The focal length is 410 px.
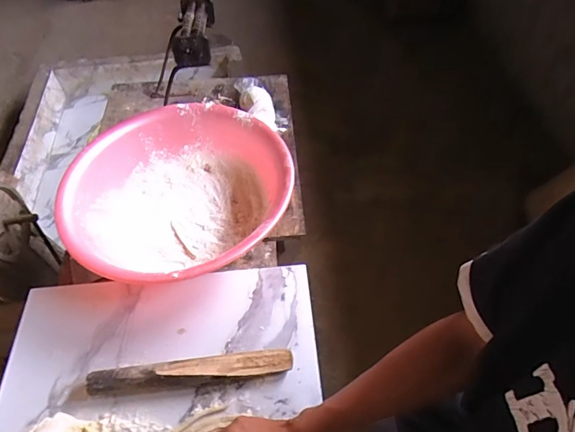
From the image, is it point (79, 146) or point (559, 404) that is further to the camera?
point (79, 146)

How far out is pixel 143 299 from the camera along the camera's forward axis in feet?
2.314

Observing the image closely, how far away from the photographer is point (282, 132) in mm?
951

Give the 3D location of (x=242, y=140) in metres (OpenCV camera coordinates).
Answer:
(-0.094, -0.160, 0.859)

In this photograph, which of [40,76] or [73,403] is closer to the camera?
[73,403]

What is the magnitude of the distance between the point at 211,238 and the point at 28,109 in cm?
175.8

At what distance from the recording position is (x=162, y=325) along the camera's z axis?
68.3cm

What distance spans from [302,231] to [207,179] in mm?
238

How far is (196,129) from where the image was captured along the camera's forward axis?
88.1 centimetres

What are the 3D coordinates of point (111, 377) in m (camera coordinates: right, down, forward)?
(-0.260, 0.239, 0.600)

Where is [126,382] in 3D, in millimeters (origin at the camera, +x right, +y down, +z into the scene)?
(-237, 245, 599)

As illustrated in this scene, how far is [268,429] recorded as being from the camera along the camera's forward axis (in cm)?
50.6

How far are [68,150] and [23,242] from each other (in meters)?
1.123

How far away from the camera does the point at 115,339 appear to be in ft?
2.181

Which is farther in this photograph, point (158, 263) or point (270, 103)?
point (270, 103)

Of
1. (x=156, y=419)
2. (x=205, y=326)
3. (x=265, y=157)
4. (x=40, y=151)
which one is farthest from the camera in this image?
(x=40, y=151)

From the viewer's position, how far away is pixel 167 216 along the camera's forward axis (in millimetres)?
819

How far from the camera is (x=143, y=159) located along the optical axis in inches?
34.36

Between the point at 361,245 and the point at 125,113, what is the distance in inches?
53.29

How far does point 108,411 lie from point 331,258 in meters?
1.263

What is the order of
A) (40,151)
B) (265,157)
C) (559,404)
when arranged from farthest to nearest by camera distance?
(40,151), (265,157), (559,404)

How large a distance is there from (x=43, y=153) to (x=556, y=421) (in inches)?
89.98

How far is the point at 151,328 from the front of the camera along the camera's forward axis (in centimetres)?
68.1
